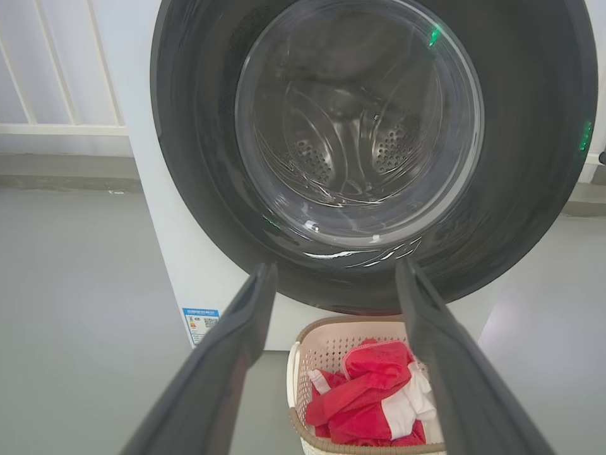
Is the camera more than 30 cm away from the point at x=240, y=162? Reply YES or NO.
YES.

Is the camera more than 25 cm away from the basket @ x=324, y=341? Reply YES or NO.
YES.

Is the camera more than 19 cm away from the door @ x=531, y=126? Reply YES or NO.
YES.

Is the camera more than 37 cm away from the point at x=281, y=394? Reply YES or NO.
YES.

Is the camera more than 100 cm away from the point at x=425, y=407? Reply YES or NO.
NO.

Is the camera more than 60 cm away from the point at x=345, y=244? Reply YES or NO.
NO.

